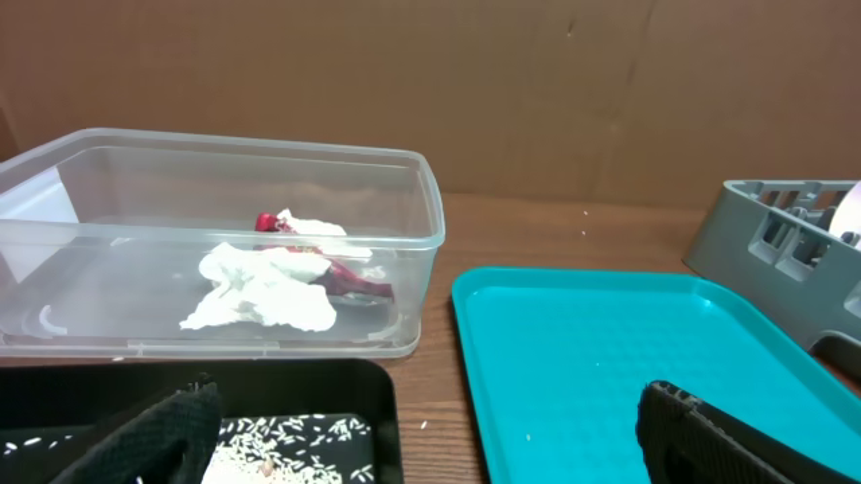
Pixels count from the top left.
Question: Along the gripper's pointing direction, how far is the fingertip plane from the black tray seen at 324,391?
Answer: 13.6 cm

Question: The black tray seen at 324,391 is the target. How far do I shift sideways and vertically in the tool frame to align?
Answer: left 6.7 cm, down 13.5 cm

